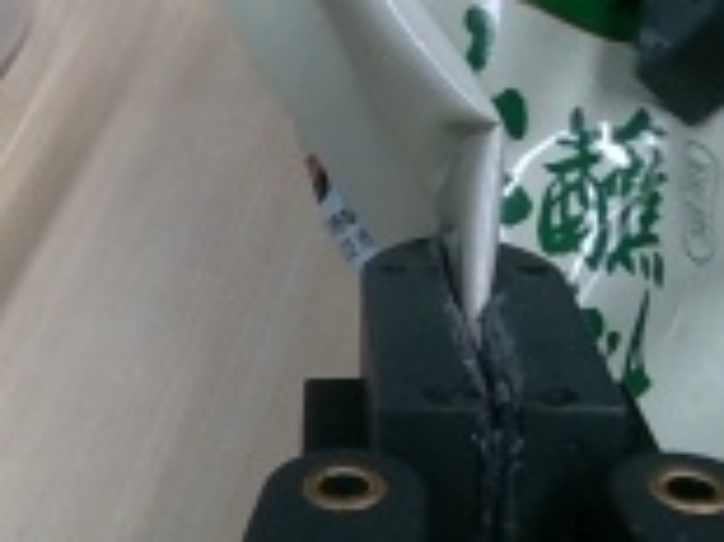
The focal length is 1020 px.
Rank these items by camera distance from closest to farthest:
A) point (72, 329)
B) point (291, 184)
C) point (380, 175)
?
point (380, 175) → point (72, 329) → point (291, 184)

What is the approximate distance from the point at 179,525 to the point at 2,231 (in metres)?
0.08

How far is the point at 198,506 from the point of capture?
0.19 meters

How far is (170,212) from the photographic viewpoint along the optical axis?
0.22 meters

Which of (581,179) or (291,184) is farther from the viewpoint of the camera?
(291,184)

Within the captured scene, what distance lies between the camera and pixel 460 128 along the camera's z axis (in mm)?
103

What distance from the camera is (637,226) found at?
0.441 ft

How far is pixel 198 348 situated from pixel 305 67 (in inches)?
3.96

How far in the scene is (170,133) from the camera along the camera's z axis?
0.765 ft

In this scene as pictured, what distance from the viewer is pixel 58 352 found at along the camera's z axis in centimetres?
20.2

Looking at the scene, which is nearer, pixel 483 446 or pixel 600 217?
pixel 483 446

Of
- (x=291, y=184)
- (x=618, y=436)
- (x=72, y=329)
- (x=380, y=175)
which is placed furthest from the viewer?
(x=291, y=184)

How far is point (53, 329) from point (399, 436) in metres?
0.14

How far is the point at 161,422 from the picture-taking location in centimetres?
19.4

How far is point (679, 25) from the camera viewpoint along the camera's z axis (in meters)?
0.13

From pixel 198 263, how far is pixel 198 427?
0.04 metres

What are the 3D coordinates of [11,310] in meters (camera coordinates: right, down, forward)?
(-0.072, 0.008, 0.207)

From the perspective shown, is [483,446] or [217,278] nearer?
[483,446]

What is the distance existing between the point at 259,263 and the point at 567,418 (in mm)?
141

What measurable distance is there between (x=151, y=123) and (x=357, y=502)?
0.18 m

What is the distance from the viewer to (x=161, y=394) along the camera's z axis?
198mm

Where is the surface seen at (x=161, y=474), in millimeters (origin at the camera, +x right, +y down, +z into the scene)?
(-37, 38, 189)

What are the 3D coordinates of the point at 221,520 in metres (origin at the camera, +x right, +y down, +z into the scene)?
(-0.025, 0.045, 0.185)
